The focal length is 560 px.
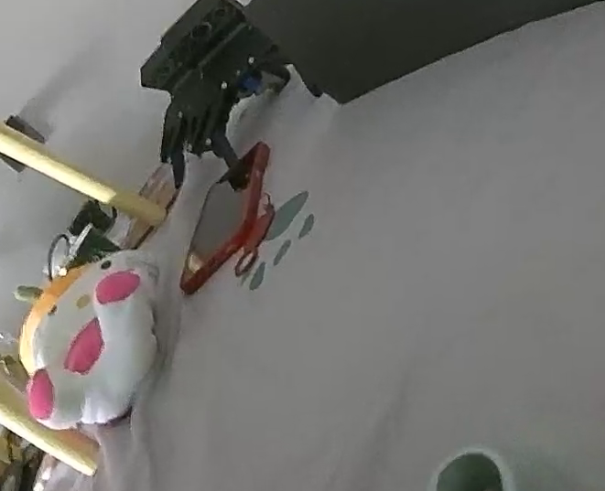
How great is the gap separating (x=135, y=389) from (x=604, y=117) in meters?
0.31

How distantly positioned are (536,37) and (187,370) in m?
0.28

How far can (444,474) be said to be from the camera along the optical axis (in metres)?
0.12

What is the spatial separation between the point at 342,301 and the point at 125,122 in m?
0.97

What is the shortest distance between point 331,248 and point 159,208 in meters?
0.48

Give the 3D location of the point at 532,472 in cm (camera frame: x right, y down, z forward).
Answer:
(5.7, 5.7, 12.4)

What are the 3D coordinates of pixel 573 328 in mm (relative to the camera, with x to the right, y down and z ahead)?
(75, 22, 144)

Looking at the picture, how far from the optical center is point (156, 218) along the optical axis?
715mm

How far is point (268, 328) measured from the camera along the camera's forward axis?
286mm

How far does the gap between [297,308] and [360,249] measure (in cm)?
4.2

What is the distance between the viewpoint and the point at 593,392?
12.5 cm

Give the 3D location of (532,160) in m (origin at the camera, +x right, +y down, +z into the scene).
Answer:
(0.089, -0.037, 0.212)

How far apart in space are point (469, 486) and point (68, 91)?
110.9 centimetres

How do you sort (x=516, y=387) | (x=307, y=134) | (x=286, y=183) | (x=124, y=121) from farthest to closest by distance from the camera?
(x=124, y=121) > (x=307, y=134) > (x=286, y=183) > (x=516, y=387)

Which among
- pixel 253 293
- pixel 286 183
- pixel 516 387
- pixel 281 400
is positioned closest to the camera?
pixel 516 387

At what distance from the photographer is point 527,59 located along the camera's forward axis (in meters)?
0.28

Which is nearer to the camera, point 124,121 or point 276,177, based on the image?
point 276,177

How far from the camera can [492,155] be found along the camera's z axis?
0.771 ft

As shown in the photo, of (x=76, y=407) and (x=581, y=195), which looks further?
(x=76, y=407)

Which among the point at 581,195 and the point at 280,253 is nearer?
the point at 581,195

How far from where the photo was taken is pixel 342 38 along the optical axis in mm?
386

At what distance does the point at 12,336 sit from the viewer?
0.90m

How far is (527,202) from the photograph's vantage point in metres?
0.20
